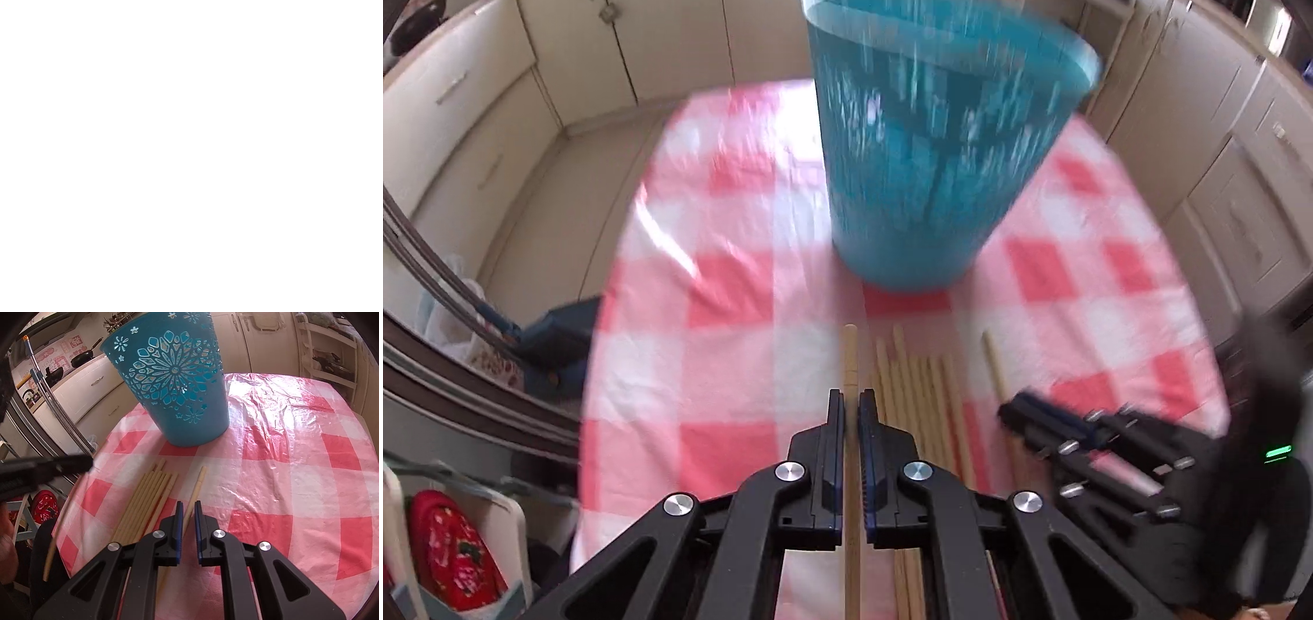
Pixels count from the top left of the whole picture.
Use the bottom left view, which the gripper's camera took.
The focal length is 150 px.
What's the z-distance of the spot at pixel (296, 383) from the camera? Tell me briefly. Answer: Around 205 millimeters.
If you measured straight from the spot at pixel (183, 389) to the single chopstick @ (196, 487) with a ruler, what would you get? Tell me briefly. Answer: About 94 millimeters.
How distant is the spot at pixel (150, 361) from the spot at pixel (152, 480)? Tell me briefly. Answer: roughly 127 millimeters
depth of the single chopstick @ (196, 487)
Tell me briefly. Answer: Somewhere near 144 millimeters.
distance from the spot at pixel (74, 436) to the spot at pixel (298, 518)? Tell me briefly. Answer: Straight line: 726 millimeters.
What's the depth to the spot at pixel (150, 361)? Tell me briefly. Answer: The camera is 90 millimeters from the spot at pixel (150, 361).
